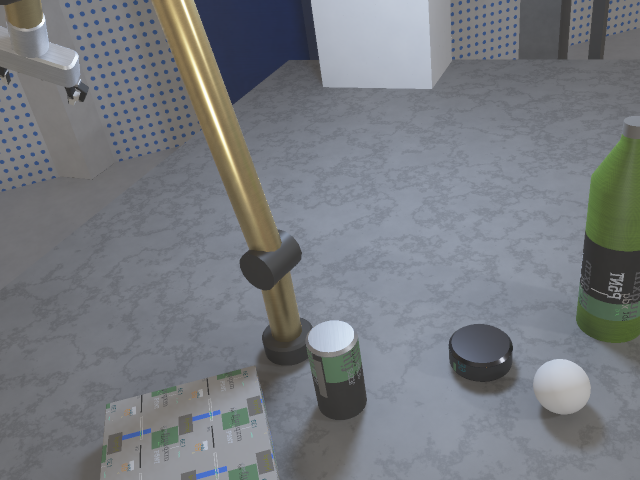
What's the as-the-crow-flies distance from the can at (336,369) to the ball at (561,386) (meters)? Approximately 0.268 m
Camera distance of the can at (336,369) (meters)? Approximately 0.776 m
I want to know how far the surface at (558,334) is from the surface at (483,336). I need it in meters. Approximately 0.120 m
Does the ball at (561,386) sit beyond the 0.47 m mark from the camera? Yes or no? Yes
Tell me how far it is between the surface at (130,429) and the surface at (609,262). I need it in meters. Approximately 0.642 m
